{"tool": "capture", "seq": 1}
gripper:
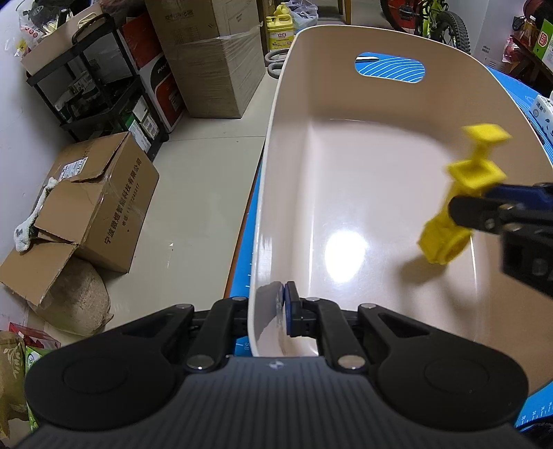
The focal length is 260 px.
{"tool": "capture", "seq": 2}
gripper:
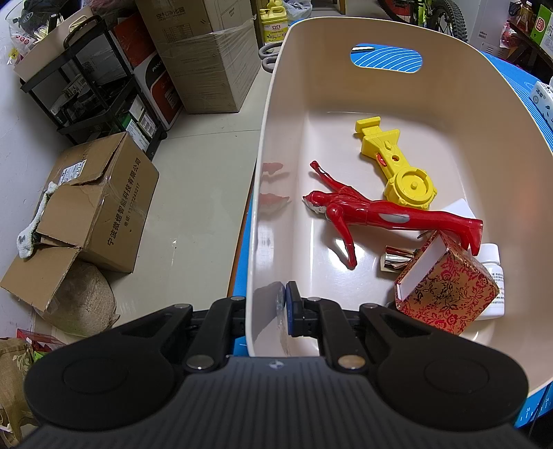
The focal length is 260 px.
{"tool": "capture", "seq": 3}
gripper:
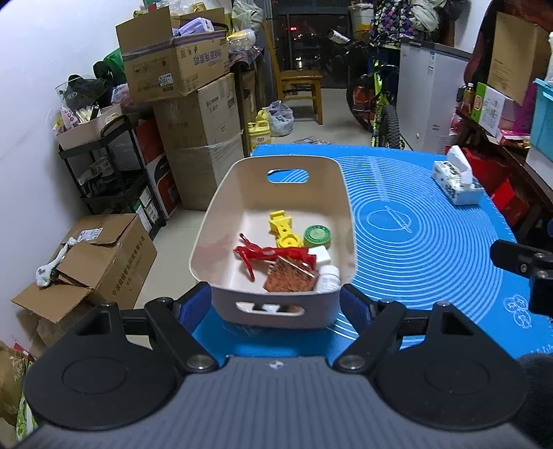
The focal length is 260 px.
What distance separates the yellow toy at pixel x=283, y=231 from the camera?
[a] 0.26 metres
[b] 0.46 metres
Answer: b
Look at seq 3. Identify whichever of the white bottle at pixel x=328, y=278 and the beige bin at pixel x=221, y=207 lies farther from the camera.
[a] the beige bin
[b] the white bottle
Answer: a
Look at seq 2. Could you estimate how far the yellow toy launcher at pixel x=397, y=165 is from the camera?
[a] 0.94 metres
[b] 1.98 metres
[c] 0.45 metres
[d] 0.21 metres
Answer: d
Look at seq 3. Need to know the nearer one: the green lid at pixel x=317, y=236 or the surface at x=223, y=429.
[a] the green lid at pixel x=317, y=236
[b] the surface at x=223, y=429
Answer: b
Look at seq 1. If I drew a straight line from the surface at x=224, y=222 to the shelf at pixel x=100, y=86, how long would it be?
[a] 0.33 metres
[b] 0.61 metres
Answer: b
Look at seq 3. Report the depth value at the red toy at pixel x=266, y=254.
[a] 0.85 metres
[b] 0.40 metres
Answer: b
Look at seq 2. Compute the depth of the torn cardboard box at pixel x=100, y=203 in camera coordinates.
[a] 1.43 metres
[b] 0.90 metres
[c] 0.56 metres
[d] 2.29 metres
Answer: c
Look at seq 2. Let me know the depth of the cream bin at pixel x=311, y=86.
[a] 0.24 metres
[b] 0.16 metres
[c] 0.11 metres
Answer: a
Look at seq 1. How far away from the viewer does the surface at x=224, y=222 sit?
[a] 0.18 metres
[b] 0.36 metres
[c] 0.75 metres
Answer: c
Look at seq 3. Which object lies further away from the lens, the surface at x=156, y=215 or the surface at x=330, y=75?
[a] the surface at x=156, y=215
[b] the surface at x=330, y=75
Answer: b
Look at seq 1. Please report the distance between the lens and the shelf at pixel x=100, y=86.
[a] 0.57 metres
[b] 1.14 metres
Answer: a
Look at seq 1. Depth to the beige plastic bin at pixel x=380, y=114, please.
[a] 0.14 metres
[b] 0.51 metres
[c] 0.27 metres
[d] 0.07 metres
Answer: c
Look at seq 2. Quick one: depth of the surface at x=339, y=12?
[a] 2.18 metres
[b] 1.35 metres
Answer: b
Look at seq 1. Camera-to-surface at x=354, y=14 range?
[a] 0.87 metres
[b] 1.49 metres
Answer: b
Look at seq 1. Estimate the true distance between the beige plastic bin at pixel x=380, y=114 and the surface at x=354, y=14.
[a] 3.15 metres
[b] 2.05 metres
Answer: b
